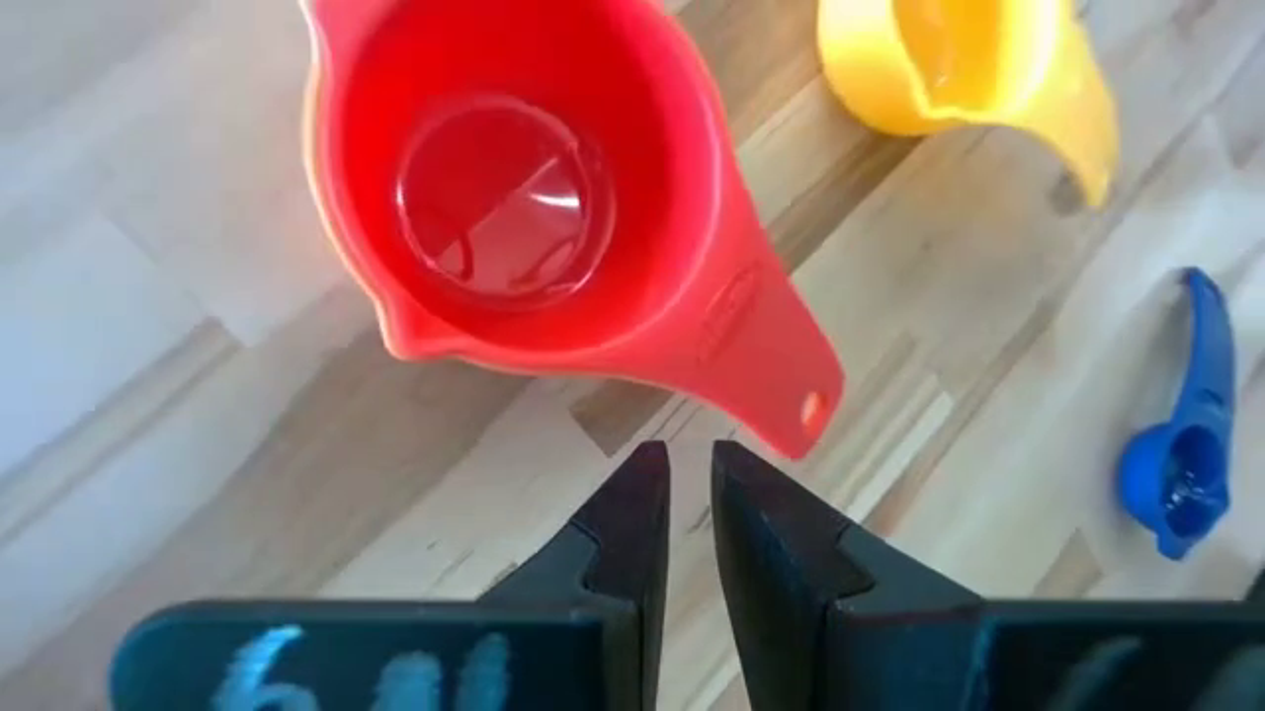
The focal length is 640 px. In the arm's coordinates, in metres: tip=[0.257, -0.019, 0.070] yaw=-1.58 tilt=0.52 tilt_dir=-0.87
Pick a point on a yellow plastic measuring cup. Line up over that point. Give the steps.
Yellow plastic measuring cup: at (941, 66)
Going straight down, the gripper lands at: (559, 422)
Error right in the image ≈ 0.139 m
Error up in the image ≈ 0.121 m
Image right, in the arm's axes = (cos(yaw), sin(yaw)) = (cos(-1.58), sin(-1.58)) = (-0.009, -1.000)
Image up, in the arm's axes = (-sin(yaw), cos(yaw)) = (1.000, -0.009)
Move = error right · image right + error up · image up = 0.139 · (-0.009, -1.000) + 0.121 · (1.000, -0.009) = (0.120, -0.140) m
Goal = tip + move = (0.257, -0.019) + (0.120, -0.140) = (0.377, -0.159) m
Length of the move = √(0.120² + (-0.140)²) = 0.184 m
Lined up already (within 0.02 m)? 0.184 ≥ 0.02, so no
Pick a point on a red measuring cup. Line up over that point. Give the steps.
Red measuring cup: at (534, 198)
Going straight down, the gripper lands at: (559, 422)
Error right in the image ≈ -0.010 m
Error up in the image ≈ 0.061 m
Image right, in the arm's axes = (cos(yaw), sin(yaw)) = (cos(-1.58), sin(-1.58)) = (-0.009, -1.000)
Image up, in the arm's axes = (-sin(yaw), cos(yaw)) = (1.000, -0.009)
Move = error right · image right + error up · image up = -0.010 · (-0.009, -1.000) + 0.061 · (1.000, -0.009) = (0.061, 0.009) m
Goal = tip + move = (0.257, -0.019) + (0.061, 0.009) = (0.318, -0.010) m
Length of the move = √(0.061² + 0.009²) = 0.062 m
Lined up already (within 0.02 m)? 0.062 ≥ 0.02, so no
